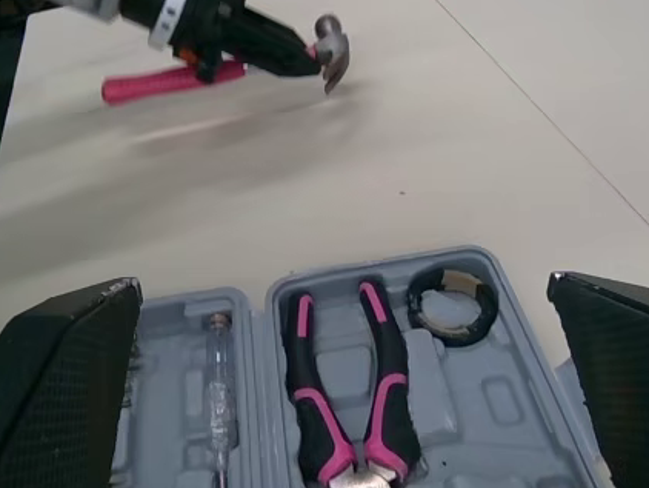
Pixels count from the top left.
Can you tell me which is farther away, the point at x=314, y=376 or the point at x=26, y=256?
the point at x=26, y=256
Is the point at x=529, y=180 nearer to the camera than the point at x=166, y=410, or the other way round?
the point at x=166, y=410
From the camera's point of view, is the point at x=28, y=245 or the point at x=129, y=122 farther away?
the point at x=129, y=122
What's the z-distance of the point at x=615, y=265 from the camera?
34 cm
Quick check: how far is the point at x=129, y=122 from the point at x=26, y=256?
15 cm
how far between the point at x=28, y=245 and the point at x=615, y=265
36 cm
